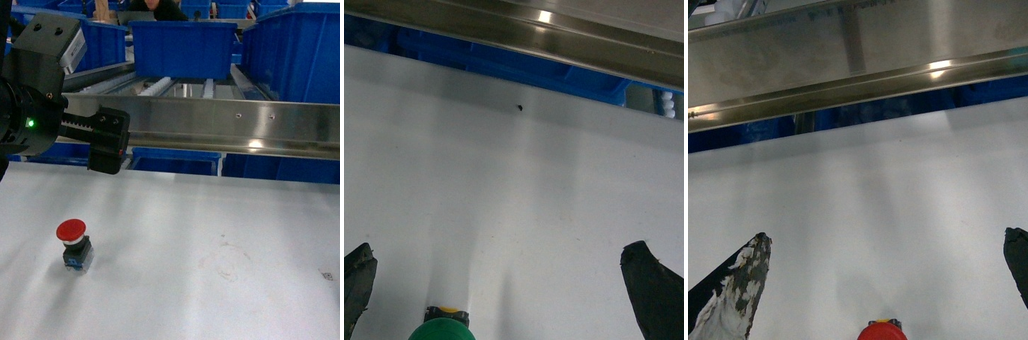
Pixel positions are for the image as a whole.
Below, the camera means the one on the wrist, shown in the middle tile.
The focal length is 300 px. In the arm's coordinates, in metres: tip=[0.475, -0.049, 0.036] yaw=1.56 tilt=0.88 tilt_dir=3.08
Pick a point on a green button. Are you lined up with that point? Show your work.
Green button: at (441, 339)
Where the gripper would land if lowered straight down: (473, 275)
Gap right in the image ~ -0.020 m
Gap up in the image ~ -0.034 m
Image right, in the arm's axes = (cos(yaw), sin(yaw)) = (cos(1.56), sin(1.56)) = (0.011, 1.000)
Image up, in the arm's axes = (-sin(yaw), cos(yaw)) = (-1.000, 0.011)
Move = gap right * image right + gap up * image up = -0.020 * (0.011, 1.000) + (-0.034) * (-1.000, 0.011) = (0.034, -0.020) m
New position = tip + move = (0.475, -0.049) + (0.034, -0.020) = (0.509, -0.069) m
Length of the move = sqrt(0.034**2 + (-0.020)**2) = 0.039 m
Lined up (within 0.02 m)? 0.039 >= 0.02, so no
